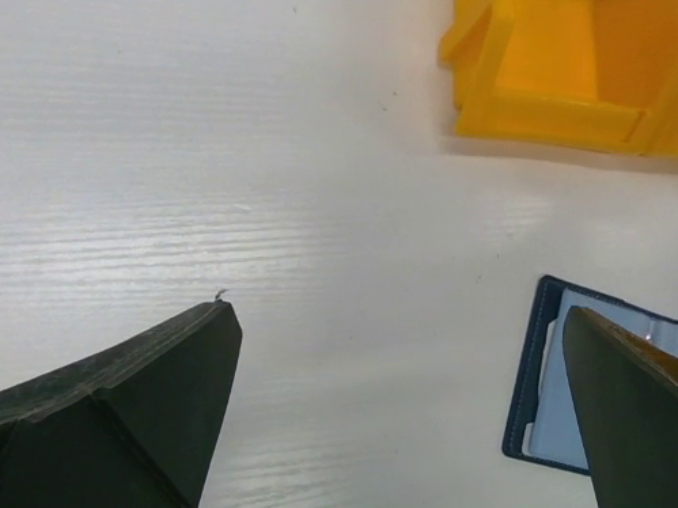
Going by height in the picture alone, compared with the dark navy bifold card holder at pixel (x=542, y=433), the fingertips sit higher.
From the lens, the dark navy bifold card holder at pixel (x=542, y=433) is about 322 mm away.
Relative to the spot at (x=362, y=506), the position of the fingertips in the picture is higher.
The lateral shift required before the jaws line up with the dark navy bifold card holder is 73 mm right.
